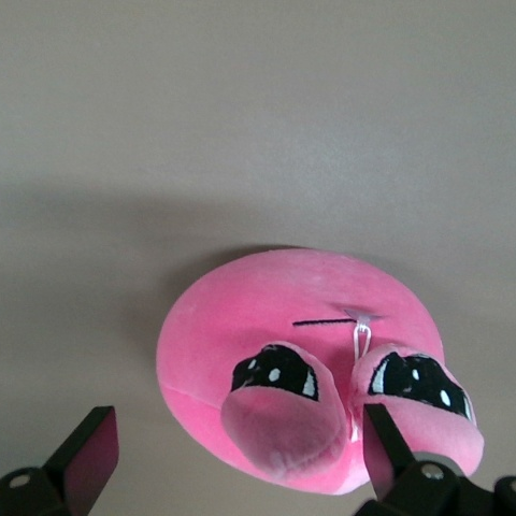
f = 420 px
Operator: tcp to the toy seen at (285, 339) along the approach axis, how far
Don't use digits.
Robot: Fifty-six millimetres
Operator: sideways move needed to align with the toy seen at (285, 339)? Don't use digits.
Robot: Twenty millimetres right
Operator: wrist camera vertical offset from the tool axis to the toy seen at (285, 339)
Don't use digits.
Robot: Twelve millimetres up
